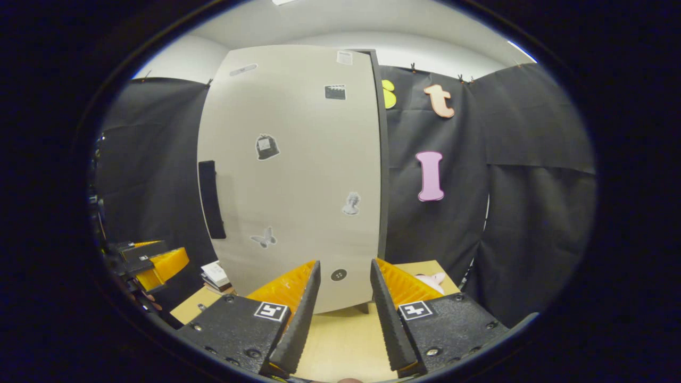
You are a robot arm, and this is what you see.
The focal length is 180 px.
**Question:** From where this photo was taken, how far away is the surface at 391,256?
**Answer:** 93.1 centimetres.

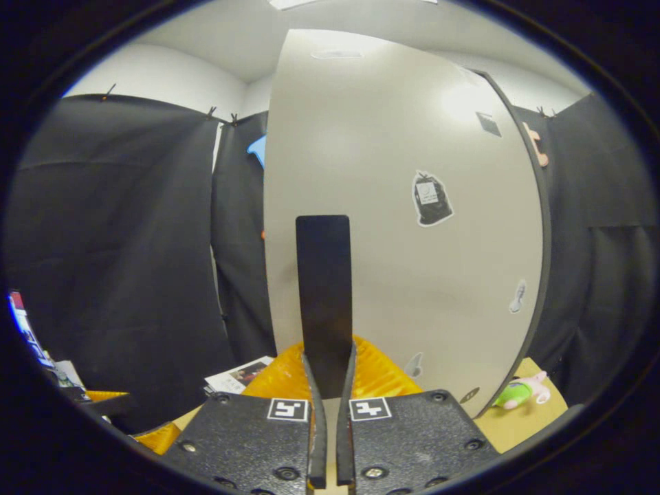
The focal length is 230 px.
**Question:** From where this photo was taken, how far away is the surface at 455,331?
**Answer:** 18.6 centimetres.

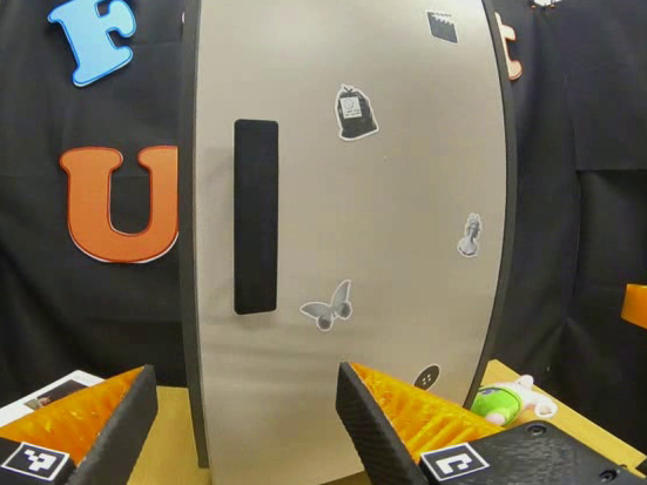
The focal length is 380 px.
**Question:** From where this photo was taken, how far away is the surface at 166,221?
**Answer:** 78.2 centimetres.

